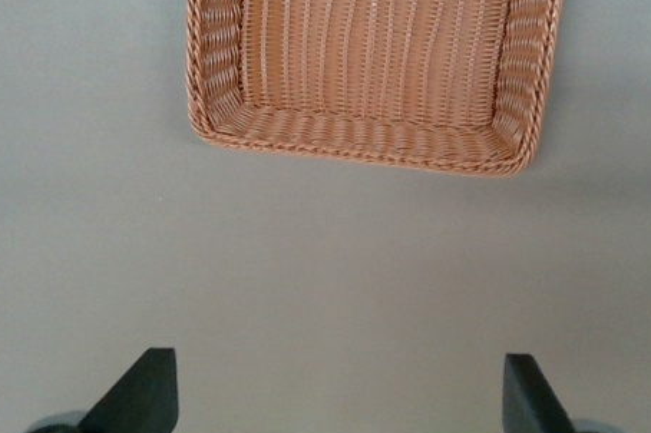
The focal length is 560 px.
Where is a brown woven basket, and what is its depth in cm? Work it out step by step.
Location: (369, 27)
Edges: (189, 9), (552, 47)
Apparent size = √((552 − 189)² + (47 − 9)²) = 365 px
True size ≈ 34.4 cm
Depth = focal length × true size ÷ apparent size = 560 × 34.4 ÷ 365 = 52.8 cm
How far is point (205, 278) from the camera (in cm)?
65.7
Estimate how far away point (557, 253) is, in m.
0.63
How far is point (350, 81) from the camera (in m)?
0.59
